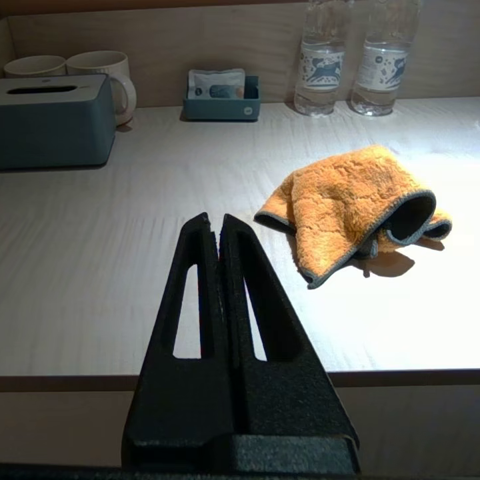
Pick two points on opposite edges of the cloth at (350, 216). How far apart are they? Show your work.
Physical size: about 10.1 cm
Endpoints: (327, 157), (366, 257)
Size in pixels = sqrt((366 - 327)^2 + (257 - 157)^2) = 107 px
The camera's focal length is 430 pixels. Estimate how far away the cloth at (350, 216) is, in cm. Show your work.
Distance = focal length * physical size / size in pixels = 430 * 10.1 / 107 = 40.6 cm
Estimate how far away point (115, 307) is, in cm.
36.9
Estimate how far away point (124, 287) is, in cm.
38.8
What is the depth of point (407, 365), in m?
0.311
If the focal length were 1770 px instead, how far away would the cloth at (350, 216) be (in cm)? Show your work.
Distance = focal length * physical size / size in pixels = 1770 * 10.1 / 107 = 167.1 cm
